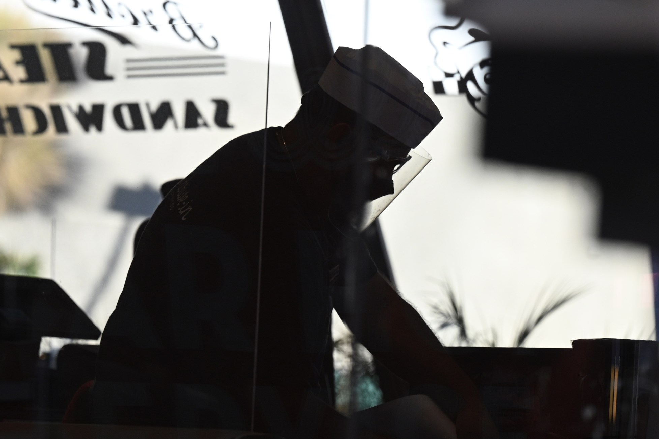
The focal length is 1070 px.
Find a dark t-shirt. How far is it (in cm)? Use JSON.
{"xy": [224, 299], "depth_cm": 236.2}
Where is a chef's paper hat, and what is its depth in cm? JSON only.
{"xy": [381, 93], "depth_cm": 237.9}
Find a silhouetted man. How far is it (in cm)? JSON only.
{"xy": [284, 291], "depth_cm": 231.2}
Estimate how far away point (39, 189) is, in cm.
315.8
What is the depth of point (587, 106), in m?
2.429
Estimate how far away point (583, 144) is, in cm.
242.8
